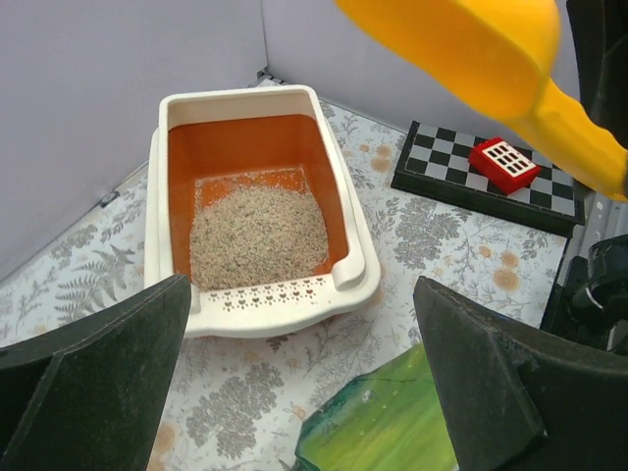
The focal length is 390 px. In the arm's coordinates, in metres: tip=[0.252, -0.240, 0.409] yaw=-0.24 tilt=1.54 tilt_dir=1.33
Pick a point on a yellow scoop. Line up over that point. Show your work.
Yellow scoop: pixel (489, 51)
Where the gripper would land: (299, 431)
Gap right in the picture ≈ 0.075 m
Gap up in the picture ≈ 0.079 m
Picture right, in the arm's axes = (cos(yaw), sin(yaw)) = (cos(-0.24), sin(-0.24)) = (0.971, -0.238)
Picture up, in the arm's axes = (-sin(yaw), cos(yaw)) = (0.238, 0.971)
Move = gap right · picture right + gap up · picture up = 0.075 · (0.971, -0.238) + 0.079 · (0.238, 0.971) = (0.092, 0.059) m
Target = tip + move = (0.252, -0.240) + (0.092, 0.059) = (0.344, -0.181) m
Distance to move = √(0.092² + 0.059²) = 0.109 m
Lined up already (within 0.02 m)? 0.109 ≥ 0.02, so no
